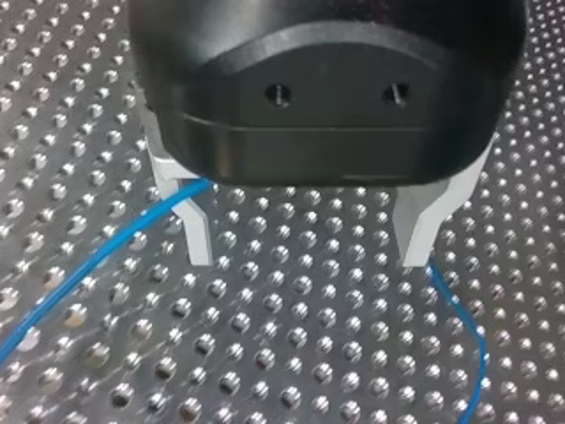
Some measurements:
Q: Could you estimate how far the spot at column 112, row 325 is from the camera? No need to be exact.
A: 23 centimeters
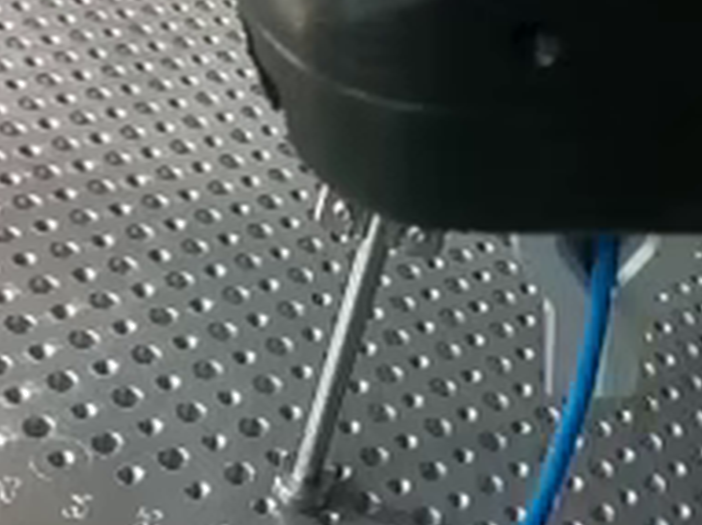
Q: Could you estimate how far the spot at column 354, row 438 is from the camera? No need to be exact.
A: 37 centimeters
